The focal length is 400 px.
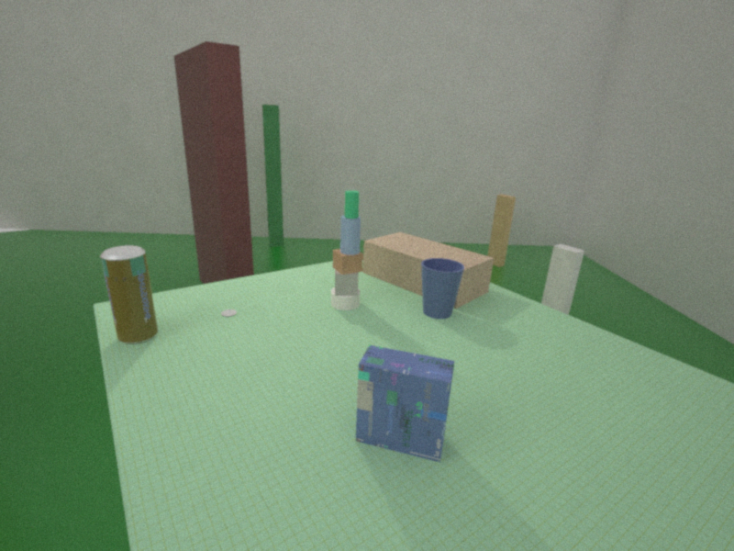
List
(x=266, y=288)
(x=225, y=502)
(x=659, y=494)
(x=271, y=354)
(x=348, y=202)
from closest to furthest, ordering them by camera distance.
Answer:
1. (x=225, y=502)
2. (x=659, y=494)
3. (x=271, y=354)
4. (x=348, y=202)
5. (x=266, y=288)

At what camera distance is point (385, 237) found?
2.924 feet

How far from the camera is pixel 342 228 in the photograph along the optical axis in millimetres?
673

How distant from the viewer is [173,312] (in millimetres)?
676

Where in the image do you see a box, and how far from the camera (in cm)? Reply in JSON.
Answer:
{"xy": [406, 257], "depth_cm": 78.6}

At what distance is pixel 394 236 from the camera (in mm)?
901

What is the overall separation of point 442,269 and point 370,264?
0.193m

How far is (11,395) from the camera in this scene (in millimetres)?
1720

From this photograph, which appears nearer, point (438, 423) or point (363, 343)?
point (438, 423)

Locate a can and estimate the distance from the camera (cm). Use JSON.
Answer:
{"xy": [129, 294], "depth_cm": 55.0}

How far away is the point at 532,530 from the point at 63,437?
1.776 meters

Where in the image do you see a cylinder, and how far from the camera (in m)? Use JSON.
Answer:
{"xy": [345, 301], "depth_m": 0.703}

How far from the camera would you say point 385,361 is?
0.394 m

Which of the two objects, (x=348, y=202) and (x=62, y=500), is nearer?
(x=348, y=202)

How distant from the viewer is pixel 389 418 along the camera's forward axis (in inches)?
15.75

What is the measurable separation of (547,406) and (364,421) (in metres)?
0.235

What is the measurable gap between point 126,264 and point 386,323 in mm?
389

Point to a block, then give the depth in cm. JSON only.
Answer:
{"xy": [347, 263], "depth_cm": 68.3}

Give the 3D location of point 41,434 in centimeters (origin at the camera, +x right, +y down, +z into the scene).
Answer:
(-122.4, 59.9, 152.1)

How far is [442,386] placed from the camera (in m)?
0.370

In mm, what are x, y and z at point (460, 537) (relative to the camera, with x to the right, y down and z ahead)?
(76, 214, 330)
